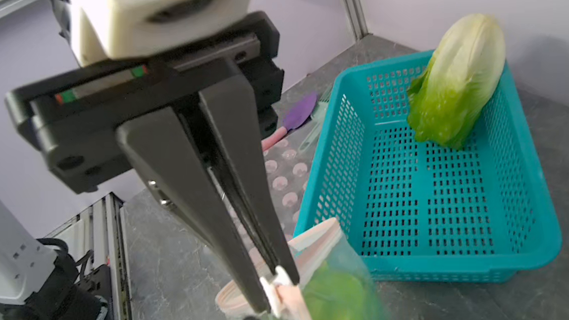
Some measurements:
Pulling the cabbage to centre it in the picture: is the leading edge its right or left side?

left

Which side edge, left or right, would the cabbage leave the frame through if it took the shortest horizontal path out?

right

